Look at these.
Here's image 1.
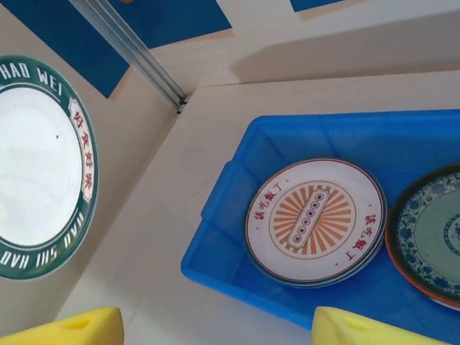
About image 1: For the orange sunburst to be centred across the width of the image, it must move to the left.
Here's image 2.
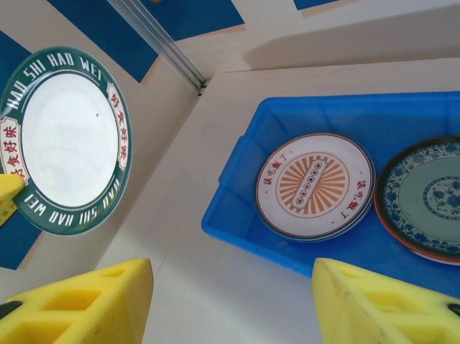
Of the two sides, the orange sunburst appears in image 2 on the right.
